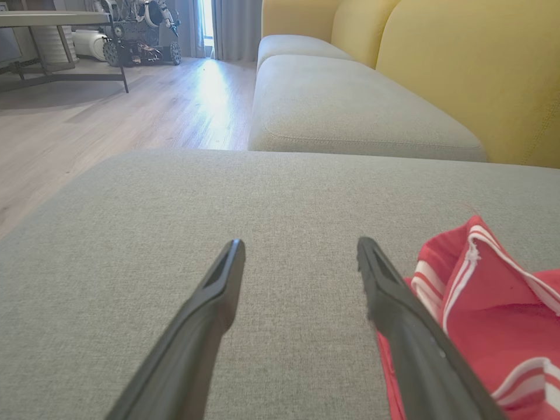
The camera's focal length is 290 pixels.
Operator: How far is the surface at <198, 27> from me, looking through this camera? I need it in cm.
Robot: 324.8 centimeters.
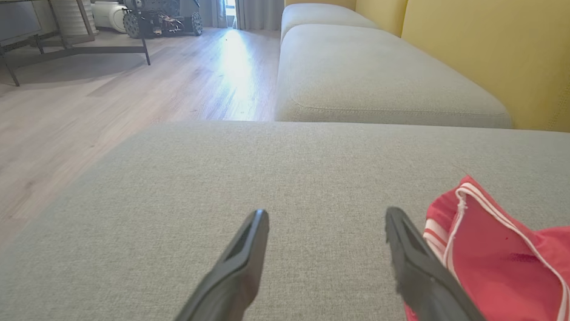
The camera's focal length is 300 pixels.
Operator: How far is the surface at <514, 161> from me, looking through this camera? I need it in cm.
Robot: 34.5 centimeters.
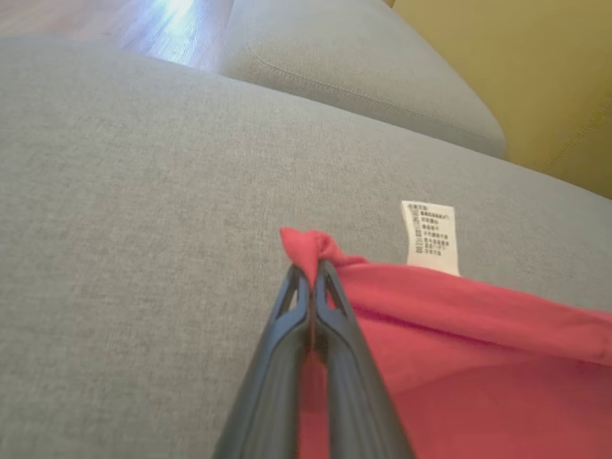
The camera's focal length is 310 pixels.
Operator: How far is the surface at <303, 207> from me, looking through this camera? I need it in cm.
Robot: 19.7 centimeters.
